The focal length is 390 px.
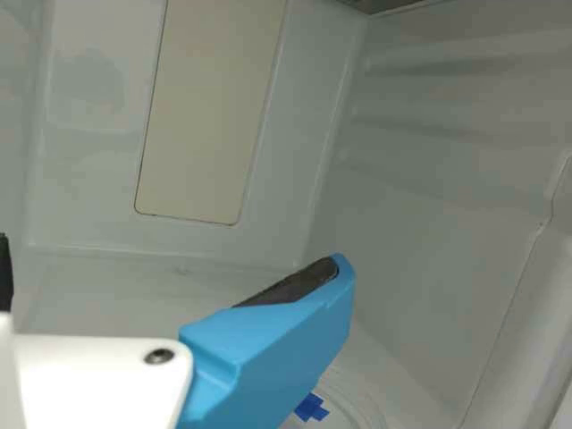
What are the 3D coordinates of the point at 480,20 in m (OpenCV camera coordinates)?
(0.130, -0.133, 0.270)

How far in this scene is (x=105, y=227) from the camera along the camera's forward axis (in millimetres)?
367

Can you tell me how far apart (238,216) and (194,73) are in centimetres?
14.6

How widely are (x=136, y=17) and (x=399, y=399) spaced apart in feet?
1.17

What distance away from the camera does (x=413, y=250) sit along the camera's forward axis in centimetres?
29.9

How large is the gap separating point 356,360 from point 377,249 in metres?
0.09

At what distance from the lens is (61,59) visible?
318mm

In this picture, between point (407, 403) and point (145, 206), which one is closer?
point (407, 403)

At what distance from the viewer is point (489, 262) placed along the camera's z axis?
23.9 cm

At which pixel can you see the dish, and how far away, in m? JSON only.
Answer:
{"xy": [351, 405], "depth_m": 0.250}

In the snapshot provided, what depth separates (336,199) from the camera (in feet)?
1.32

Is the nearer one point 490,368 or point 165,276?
point 490,368

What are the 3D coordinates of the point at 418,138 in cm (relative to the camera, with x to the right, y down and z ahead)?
(10.2, -6.0, 30.9)

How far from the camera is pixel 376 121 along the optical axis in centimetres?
35.9

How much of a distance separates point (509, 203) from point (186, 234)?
289 mm

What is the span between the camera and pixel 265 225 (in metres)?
0.42

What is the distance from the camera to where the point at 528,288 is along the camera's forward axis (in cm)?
21.5

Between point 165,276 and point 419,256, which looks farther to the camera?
point 165,276
